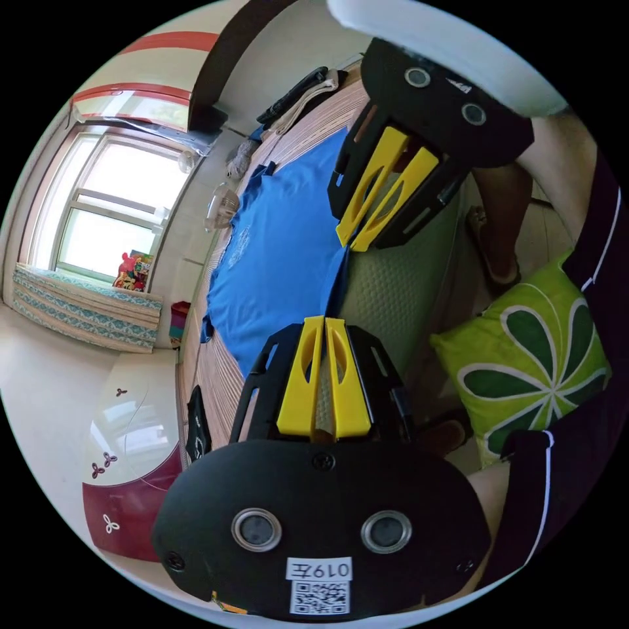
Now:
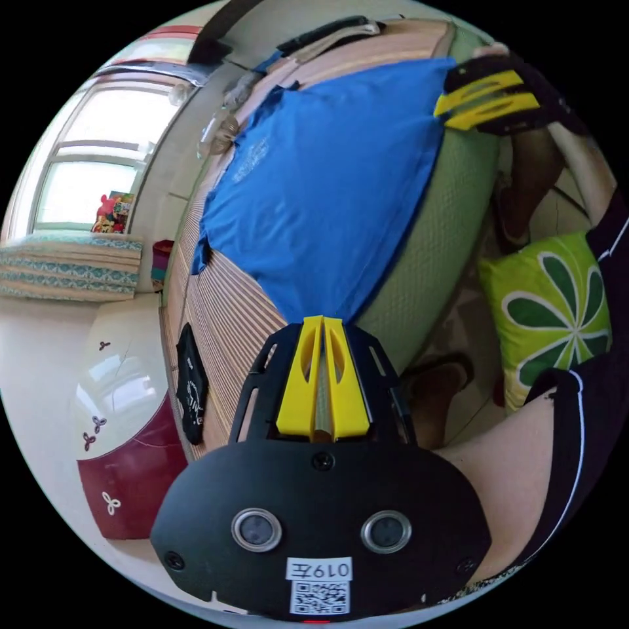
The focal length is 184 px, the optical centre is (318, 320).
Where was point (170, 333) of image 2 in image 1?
[183, 389]
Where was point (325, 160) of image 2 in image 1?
[281, 261]
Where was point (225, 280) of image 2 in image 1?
[221, 358]
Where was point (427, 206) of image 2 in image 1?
[352, 305]
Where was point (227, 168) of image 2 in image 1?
[226, 248]
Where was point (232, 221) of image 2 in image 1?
[225, 306]
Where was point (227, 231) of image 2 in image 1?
[221, 314]
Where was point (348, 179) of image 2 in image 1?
[293, 283]
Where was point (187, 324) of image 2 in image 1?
[197, 386]
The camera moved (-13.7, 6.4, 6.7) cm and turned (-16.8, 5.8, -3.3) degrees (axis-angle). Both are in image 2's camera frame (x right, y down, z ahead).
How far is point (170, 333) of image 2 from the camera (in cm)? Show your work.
In image 1: (183, 389)
Lens distortion: too large to triangulate
Estimated depth ≈ 155.6 cm
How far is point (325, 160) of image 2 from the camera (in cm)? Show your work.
In image 1: (281, 261)
Lens distortion: too large to triangulate
Estimated depth ≈ 30.6 cm
